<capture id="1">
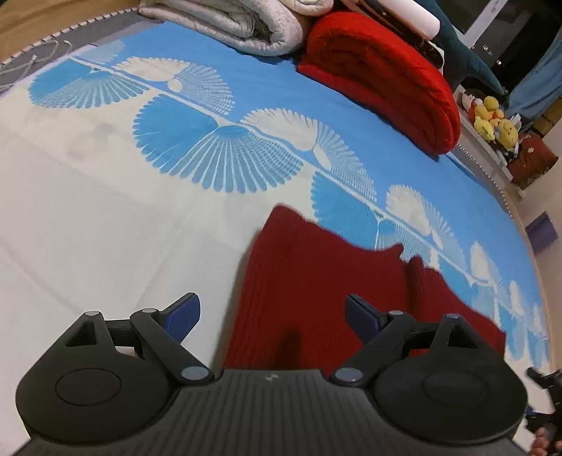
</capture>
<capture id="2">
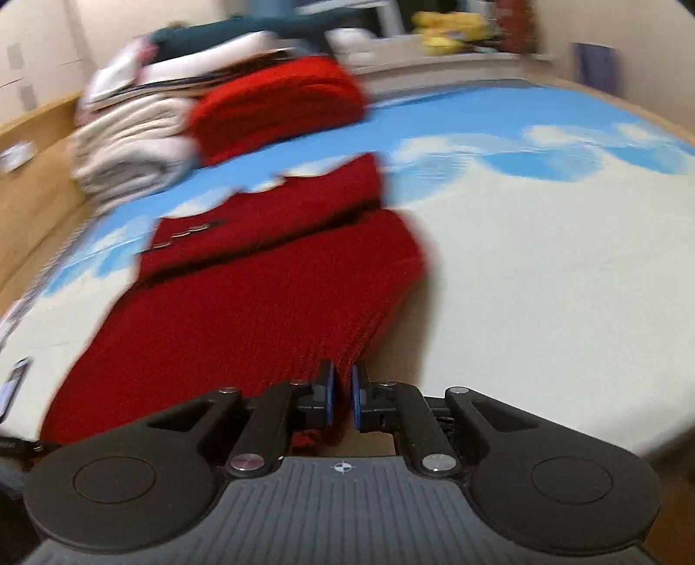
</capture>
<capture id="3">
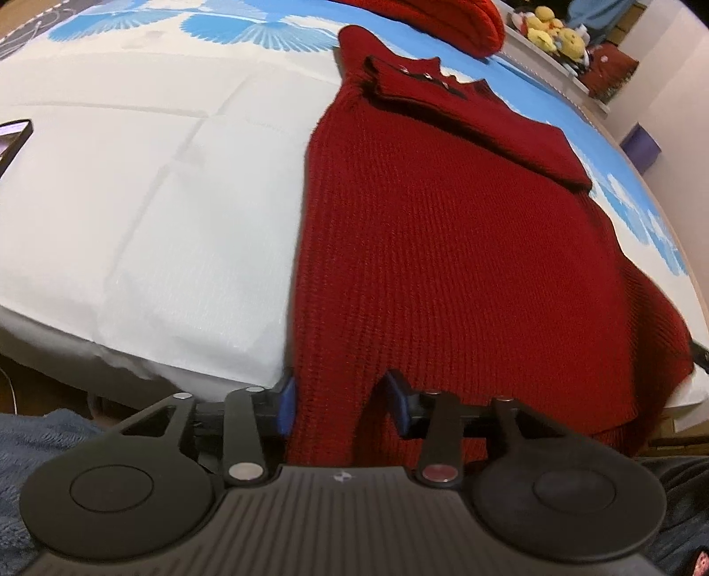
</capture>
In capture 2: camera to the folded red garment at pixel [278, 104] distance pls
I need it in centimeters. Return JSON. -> {"value_cm": 84.6}
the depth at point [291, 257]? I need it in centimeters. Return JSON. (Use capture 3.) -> {"value_cm": 19.5}
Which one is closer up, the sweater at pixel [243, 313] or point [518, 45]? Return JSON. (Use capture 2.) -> {"value": "sweater at pixel [243, 313]"}
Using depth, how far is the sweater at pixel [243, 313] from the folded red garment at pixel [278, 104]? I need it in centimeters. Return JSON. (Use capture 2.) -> {"value_cm": 80.7}
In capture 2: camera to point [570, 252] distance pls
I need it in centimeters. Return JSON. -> {"value_cm": 30.0}
